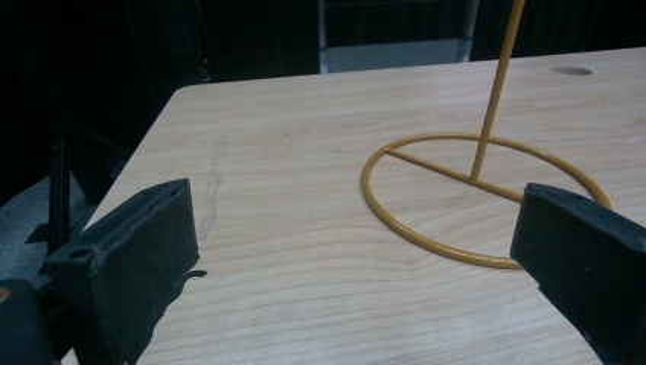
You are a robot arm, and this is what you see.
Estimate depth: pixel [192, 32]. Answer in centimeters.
121.8 cm
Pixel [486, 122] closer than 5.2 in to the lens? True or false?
false
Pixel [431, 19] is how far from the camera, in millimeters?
1750 mm
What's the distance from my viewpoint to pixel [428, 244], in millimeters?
185 mm
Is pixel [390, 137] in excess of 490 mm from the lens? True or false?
false
